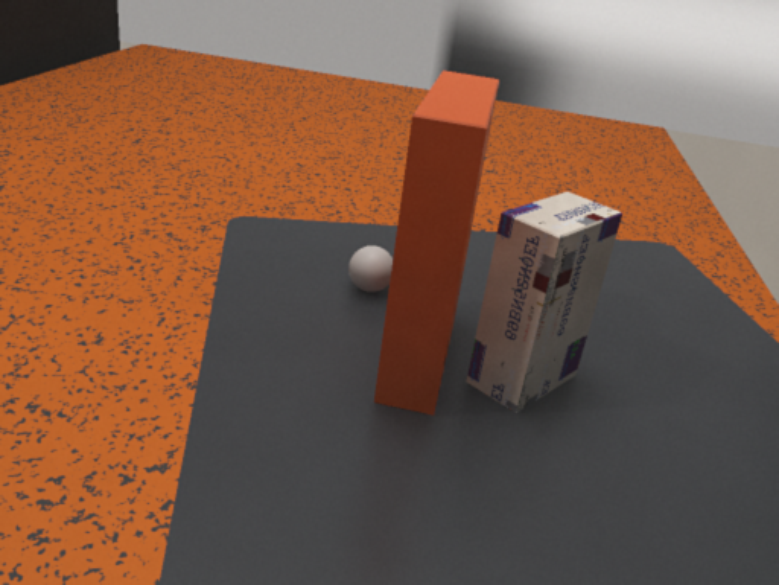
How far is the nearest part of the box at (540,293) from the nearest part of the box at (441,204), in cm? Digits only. 1.2
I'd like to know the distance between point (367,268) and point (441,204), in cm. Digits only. 13.3
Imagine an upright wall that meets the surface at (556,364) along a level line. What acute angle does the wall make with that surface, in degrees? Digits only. 0
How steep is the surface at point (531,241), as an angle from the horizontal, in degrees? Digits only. 90
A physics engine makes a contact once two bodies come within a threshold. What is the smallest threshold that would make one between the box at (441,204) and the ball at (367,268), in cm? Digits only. 1.6
